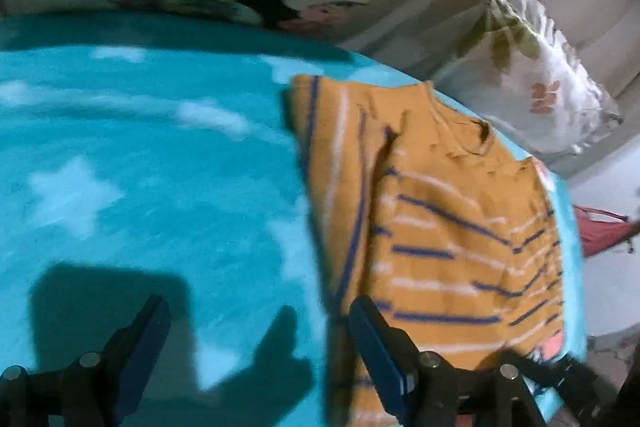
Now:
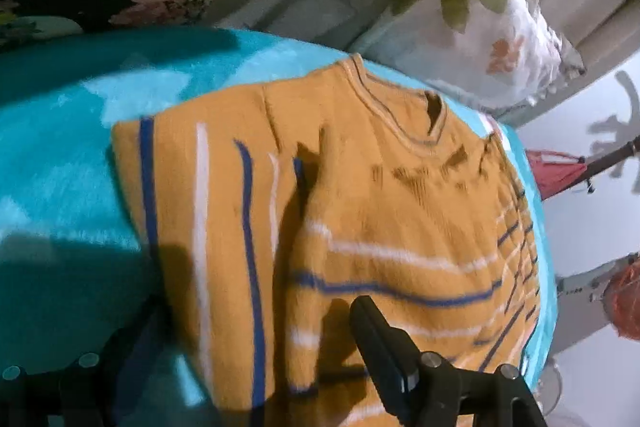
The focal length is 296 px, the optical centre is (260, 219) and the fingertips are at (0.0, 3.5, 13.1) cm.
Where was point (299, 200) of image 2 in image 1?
[386, 148]
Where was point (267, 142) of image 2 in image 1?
[369, 117]
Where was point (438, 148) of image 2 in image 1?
[484, 158]
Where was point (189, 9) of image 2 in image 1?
[325, 30]
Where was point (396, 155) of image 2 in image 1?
[449, 147]
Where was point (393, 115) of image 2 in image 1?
[450, 126]
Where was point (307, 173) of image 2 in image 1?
[392, 138]
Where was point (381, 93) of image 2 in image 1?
[443, 110]
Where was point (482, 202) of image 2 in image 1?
[511, 194]
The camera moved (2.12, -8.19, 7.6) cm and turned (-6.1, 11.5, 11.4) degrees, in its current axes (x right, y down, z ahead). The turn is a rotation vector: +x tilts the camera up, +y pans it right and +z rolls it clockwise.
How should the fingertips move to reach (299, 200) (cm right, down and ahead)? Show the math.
Same point in image 1: (386, 148)
Lens distortion: too large to triangulate
Depth by eye ~ 13.8 cm
Right of the camera = (x - centre x) * depth / focal length = (299 - 260) * 13.8 / 296 = 1.8 cm
Down from the camera = (y - centre y) * depth / focal length = (200 - 219) * 13.8 / 296 = -0.9 cm
From the fingertips = (right, down, depth) - fingertips = (1.8, -0.9, 13.8) - (0.0, 3.5, 13.1) = (1.8, -4.4, 0.7) cm
Between the fingers? no
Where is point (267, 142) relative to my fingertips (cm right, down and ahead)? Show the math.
Same point in image 1: (369, 117)
Lens distortion: too large to triangulate
Depth by eye ~ 15.2 cm
Right of the camera ~ 0.3 cm
Down from the camera ~ -4.1 cm
From the fingertips = (right, down, depth) - fingertips = (0.3, -4.1, 15.2) - (0.0, 3.5, 13.1) = (0.3, -7.6, 2.1) cm
Between the fingers? no
